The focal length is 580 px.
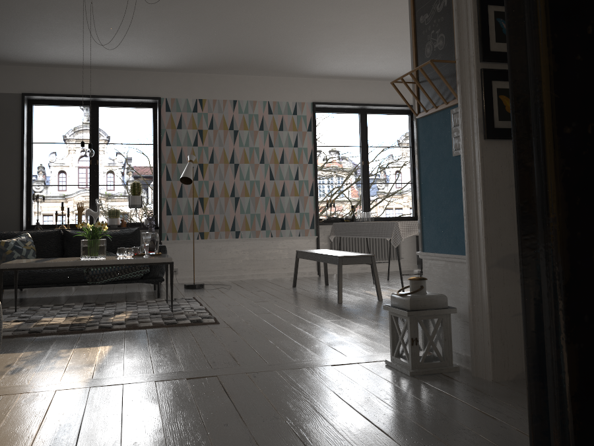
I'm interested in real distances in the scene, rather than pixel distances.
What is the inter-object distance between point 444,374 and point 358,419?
2.71 ft

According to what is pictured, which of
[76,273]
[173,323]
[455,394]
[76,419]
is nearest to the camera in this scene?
[76,419]

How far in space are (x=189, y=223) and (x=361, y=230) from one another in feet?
8.94

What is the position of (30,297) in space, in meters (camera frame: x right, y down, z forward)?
(-3.15, 0.87, 6.92)

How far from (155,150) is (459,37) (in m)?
6.08

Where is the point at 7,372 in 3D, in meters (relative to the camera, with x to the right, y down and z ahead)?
(-1.60, 0.83, 3.27)

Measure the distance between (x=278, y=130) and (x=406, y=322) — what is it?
593cm

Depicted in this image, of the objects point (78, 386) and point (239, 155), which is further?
point (239, 155)

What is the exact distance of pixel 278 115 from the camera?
865 cm

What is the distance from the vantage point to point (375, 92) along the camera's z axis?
910cm

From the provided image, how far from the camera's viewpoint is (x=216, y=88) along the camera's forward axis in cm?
840

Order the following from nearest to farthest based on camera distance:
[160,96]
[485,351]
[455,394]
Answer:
1. [455,394]
2. [485,351]
3. [160,96]

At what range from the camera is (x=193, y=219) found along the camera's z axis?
7.50 meters

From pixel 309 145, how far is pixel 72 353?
18.5 ft

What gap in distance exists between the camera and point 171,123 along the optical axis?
26.9 feet

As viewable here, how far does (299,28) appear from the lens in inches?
255

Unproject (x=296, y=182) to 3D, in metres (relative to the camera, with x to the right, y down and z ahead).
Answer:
(-0.02, -0.61, 8.72)

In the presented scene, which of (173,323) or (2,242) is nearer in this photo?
(173,323)

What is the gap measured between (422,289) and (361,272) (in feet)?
20.1

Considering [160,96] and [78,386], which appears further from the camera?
[160,96]

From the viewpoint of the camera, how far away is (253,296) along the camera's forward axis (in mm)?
6523

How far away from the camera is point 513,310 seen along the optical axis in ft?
9.67

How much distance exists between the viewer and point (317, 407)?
257 centimetres
